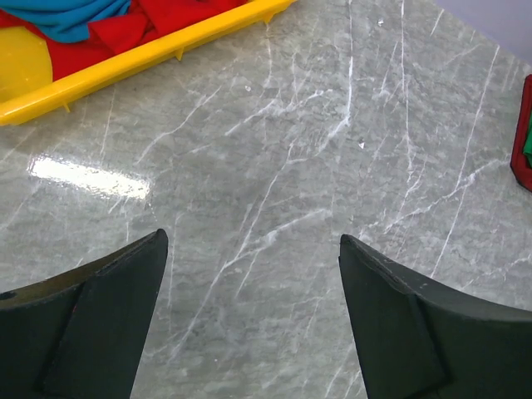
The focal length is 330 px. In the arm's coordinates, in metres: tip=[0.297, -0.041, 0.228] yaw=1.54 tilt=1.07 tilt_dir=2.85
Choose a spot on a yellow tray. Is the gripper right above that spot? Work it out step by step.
Yellow tray: pixel (30, 95)
Going straight down, the gripper lands at: (175, 241)
Gap right in the picture ≈ -0.126 m
Gap up in the picture ≈ 0.111 m
Picture right, in the arm's axes = (cos(yaw), sin(yaw)) = (cos(1.54), sin(1.54)) = (0.031, 1.000)
Picture up, in the arm's axes = (-sin(yaw), cos(yaw)) = (-1.000, 0.031)
Move = gap right * picture right + gap up * picture up = -0.126 * (0.031, 1.000) + 0.111 * (-1.000, 0.031) = (-0.115, -0.123) m
Target = tip + move = (0.297, -0.041) + (-0.115, -0.123) = (0.182, -0.164) m
Distance to move = sqrt((-0.115)^2 + (-0.123)^2) = 0.168 m
Lined up (within 0.02 m)? 0.168 >= 0.02, so no
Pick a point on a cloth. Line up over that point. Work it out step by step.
Cloth: pixel (61, 20)
Going straight down, the gripper lands at: (175, 241)
Gap right in the picture ≈ -0.115 m
Gap up in the picture ≈ 0.194 m
Picture right, in the arm's axes = (cos(yaw), sin(yaw)) = (cos(1.54), sin(1.54)) = (0.031, 1.000)
Picture up, in the arm's axes = (-sin(yaw), cos(yaw)) = (-1.000, 0.031)
Move = gap right * picture right + gap up * picture up = -0.115 * (0.031, 1.000) + 0.194 * (-1.000, 0.031) = (-0.198, -0.109) m
Target = tip + move = (0.297, -0.041) + (-0.198, -0.109) = (0.099, -0.150) m
Distance to move = sqrt((-0.198)^2 + (-0.109)^2) = 0.226 m
Lined up already (within 0.02 m)? 0.226 >= 0.02, so no
